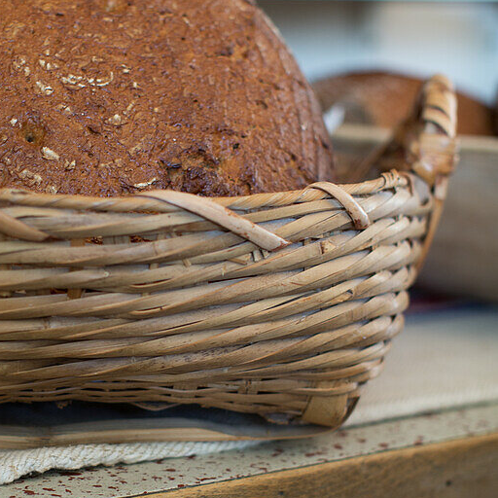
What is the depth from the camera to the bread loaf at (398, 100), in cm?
128.7
